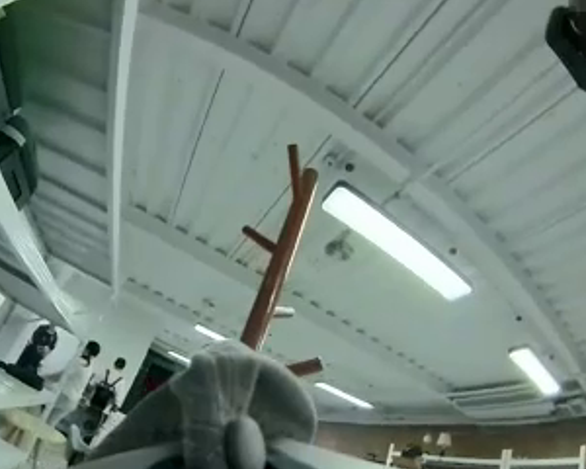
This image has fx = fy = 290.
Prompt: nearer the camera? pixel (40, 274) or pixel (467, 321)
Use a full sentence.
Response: From the camera's viewpoint, the closer of pixel (40, 274) and pixel (467, 321) is pixel (40, 274).

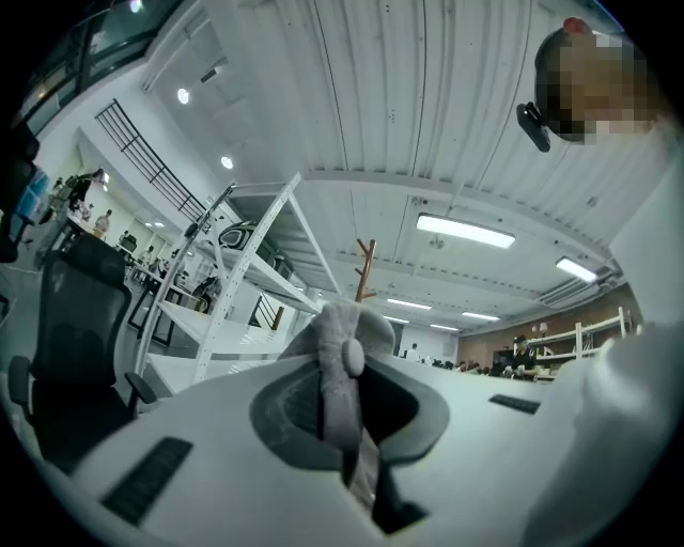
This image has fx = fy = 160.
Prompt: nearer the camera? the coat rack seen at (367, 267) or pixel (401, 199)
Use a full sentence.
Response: From the camera's viewpoint, the closer of the coat rack seen at (367, 267) and pixel (401, 199) is the coat rack seen at (367, 267).

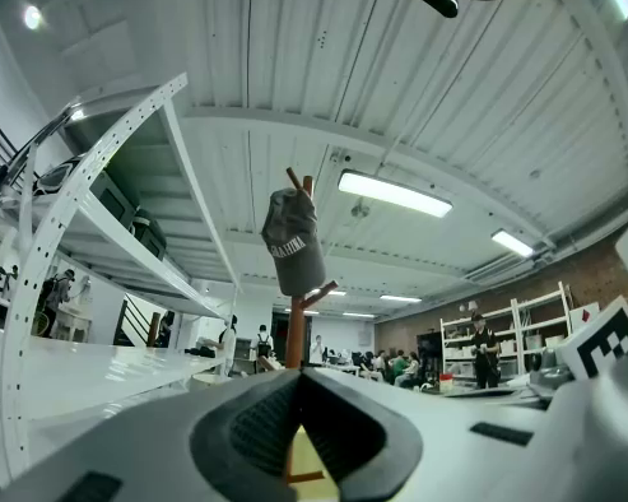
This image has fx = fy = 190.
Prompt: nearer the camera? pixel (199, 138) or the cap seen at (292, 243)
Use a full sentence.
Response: From the camera's viewpoint, the closer of pixel (199, 138) and the cap seen at (292, 243) is the cap seen at (292, 243).

